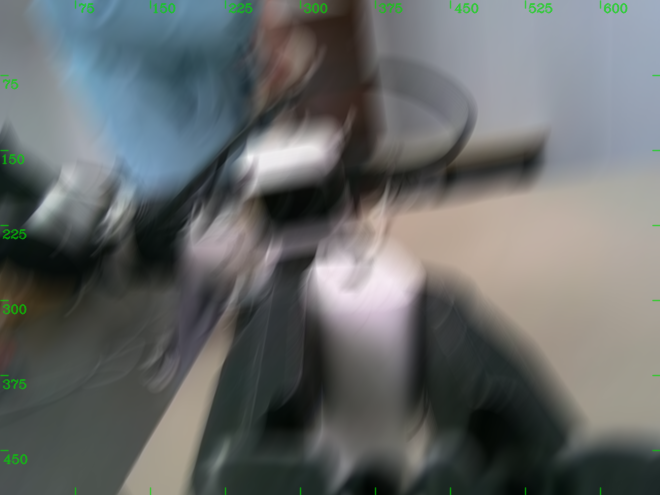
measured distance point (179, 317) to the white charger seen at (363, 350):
35 in.
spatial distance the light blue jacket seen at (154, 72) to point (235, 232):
25 in.
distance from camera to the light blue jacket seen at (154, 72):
30 in.
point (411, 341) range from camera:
3 in.
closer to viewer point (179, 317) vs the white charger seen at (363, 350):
The white charger seen at (363, 350).
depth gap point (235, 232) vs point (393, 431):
7 in.
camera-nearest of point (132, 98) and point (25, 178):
Point (25, 178).
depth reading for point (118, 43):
27 in.
